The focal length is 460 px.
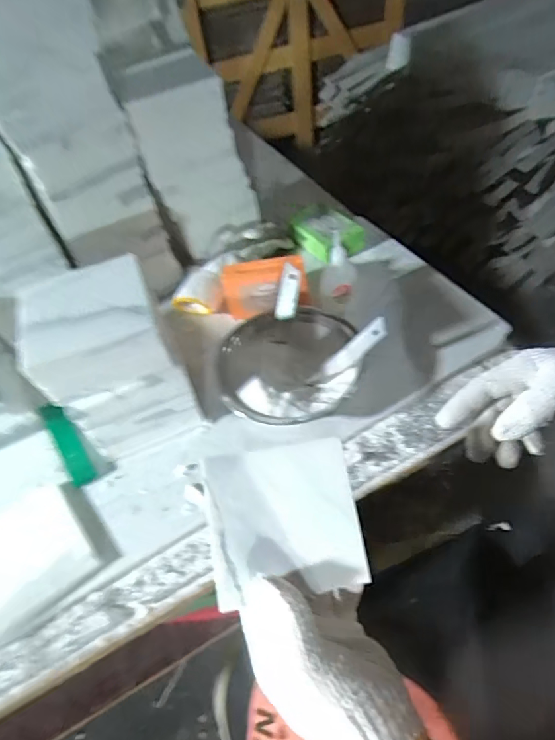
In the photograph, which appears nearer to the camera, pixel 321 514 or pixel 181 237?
pixel 321 514

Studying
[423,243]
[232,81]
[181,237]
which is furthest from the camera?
[232,81]

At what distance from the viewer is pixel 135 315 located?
0.356 m

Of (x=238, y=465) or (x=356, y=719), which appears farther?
(x=238, y=465)

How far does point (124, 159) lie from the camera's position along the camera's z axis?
18.06 inches

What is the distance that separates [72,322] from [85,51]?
210 millimetres

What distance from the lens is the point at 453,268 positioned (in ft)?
5.883

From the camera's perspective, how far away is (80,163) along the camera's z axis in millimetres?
437

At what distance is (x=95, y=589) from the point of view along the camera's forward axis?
1.248ft

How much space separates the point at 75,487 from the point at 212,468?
192mm

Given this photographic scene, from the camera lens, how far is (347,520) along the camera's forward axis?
0.308m

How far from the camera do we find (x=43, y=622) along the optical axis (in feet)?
1.213

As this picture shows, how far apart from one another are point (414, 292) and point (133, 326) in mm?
343

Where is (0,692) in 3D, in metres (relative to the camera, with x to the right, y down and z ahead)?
(-0.212, 0.248, 0.348)

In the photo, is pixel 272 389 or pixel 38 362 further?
pixel 272 389

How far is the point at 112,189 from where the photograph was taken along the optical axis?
0.470m

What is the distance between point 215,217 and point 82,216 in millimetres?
158

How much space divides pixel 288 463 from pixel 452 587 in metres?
0.271

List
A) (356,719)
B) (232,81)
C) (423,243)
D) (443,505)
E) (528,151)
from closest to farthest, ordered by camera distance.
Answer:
(356,719)
(443,505)
(528,151)
(423,243)
(232,81)

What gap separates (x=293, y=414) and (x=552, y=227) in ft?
4.281

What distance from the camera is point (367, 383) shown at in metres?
0.476

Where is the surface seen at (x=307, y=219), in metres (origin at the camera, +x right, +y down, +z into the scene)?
(0.040, -0.195, 0.613)

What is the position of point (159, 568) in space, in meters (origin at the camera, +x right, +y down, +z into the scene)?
(-0.100, 0.170, 0.389)
